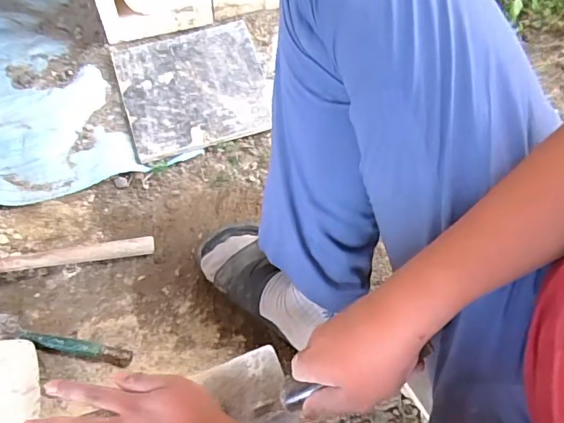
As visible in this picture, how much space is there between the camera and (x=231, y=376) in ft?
1.629

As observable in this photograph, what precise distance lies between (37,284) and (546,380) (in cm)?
64.6

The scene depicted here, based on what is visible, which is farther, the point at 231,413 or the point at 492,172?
the point at 231,413

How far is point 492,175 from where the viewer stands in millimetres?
411

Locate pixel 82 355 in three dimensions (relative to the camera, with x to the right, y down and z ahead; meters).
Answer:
(-0.268, 0.193, 0.624)

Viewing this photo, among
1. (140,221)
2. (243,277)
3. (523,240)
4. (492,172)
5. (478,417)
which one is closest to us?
(523,240)

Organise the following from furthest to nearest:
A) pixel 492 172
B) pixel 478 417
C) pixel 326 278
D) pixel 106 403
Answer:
pixel 326 278 → pixel 106 403 → pixel 492 172 → pixel 478 417

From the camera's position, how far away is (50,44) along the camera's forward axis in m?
0.853

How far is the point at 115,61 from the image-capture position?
0.833 meters

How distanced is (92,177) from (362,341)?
563mm

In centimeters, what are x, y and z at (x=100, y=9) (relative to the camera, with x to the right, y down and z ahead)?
(-32.0, -35.5, 81.9)

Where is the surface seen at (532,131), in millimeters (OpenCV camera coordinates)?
(212, -68, 417)

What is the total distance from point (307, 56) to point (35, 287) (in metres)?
0.519

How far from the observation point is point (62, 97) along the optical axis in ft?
2.653

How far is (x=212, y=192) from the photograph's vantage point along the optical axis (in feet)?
2.522

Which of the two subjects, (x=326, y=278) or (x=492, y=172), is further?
(x=326, y=278)

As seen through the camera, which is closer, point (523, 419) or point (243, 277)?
point (523, 419)

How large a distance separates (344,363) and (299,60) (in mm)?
269

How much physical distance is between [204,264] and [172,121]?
0.870ft

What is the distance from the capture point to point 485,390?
368mm

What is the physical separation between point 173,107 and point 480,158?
1.788 ft

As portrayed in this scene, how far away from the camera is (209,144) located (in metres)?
0.793

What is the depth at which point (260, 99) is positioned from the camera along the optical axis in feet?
2.693
